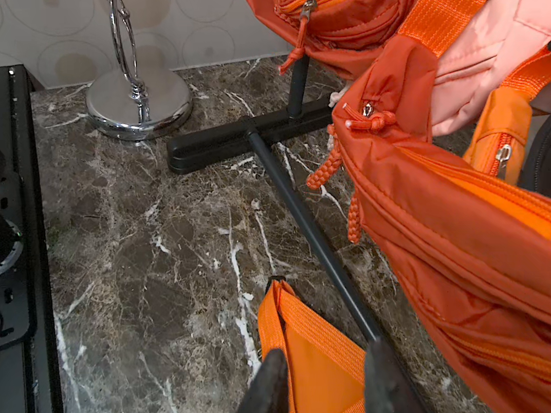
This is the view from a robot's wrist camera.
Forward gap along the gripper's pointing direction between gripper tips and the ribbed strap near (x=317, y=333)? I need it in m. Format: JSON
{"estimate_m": 0.189}
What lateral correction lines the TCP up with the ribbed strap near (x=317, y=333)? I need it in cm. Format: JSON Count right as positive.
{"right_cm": -1.1}
